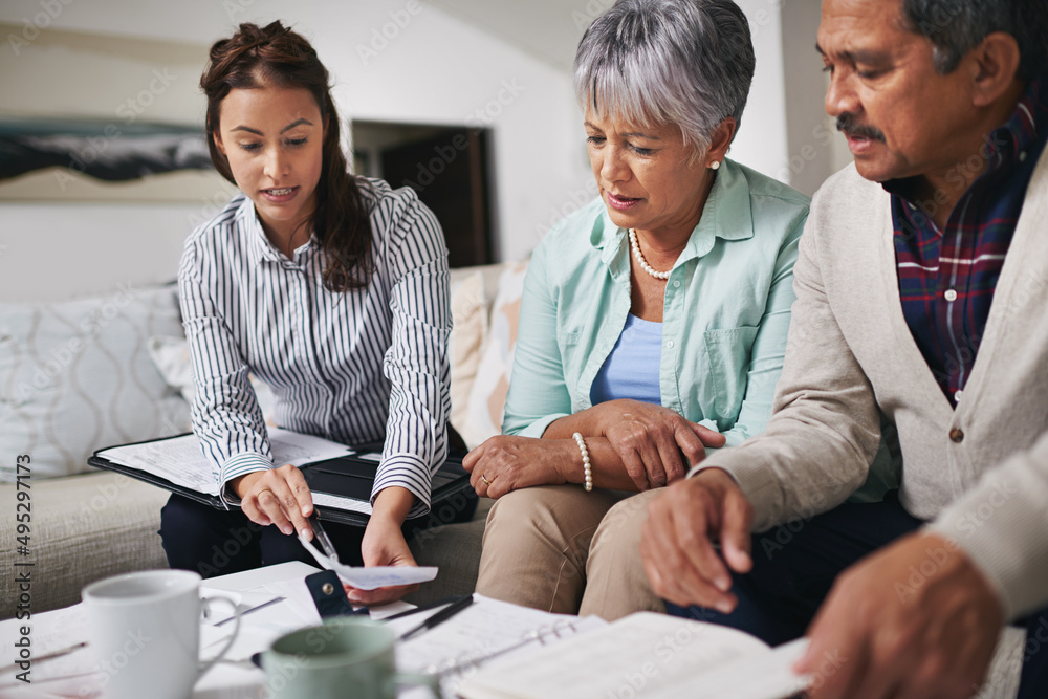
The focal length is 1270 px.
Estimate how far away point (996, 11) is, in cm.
110.5
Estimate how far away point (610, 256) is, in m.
1.46
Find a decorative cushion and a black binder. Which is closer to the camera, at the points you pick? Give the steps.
Decorative cushion: at (495, 361), depth ≈ 195.5 cm
Black binder: at (323, 480), depth ≈ 142.5 cm
Comparison: 142.5 < 195.5
Closer: black binder
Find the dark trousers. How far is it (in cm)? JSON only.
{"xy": [268, 544], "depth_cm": 143.4}
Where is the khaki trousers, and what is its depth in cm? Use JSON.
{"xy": [567, 552], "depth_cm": 130.2}
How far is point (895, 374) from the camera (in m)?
1.21
